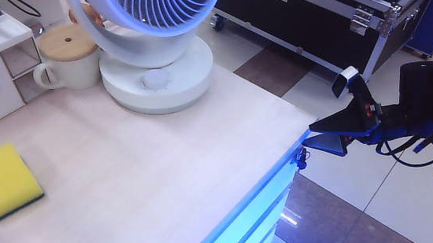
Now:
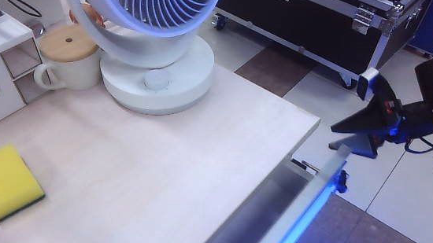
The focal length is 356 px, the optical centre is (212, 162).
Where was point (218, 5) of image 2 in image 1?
[217, 6]
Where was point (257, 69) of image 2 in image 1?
[255, 69]
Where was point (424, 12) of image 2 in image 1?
[422, 13]
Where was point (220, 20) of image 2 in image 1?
[219, 21]
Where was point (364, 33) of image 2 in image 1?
[363, 34]
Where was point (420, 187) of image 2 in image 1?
[417, 187]
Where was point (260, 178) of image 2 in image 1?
[258, 177]
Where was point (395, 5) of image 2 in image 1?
[393, 6]
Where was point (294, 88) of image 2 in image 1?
[292, 88]
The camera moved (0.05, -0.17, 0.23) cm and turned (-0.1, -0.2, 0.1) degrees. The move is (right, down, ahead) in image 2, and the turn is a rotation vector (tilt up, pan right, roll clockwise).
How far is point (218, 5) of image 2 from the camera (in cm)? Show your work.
Same point in image 1: (217, 6)
Lens distortion: small
With the camera's turn undone = (217, 6) rotated by (0.1, 0.2, -0.1) degrees = (218, 5)
Disparity in x = 218 − 218 = 0 px, too small to triangulate
Depth ≈ 205.8 cm
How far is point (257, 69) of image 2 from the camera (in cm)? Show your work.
Same point in image 1: (255, 69)
Lens distortion: small
With the camera's turn undone = (255, 69) rotated by (0.1, 0.2, -0.1) degrees = (256, 68)
Disparity in x = 256 − 257 = -1 px, too small to triangulate
Depth ≈ 193.9 cm
